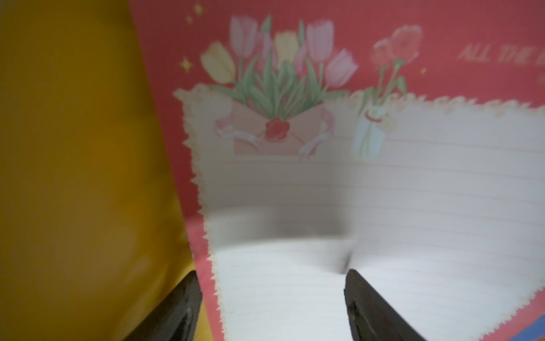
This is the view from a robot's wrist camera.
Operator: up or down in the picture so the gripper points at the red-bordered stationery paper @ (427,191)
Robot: Up.
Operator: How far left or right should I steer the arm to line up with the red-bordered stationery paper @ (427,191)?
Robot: 5.9 cm to the right.
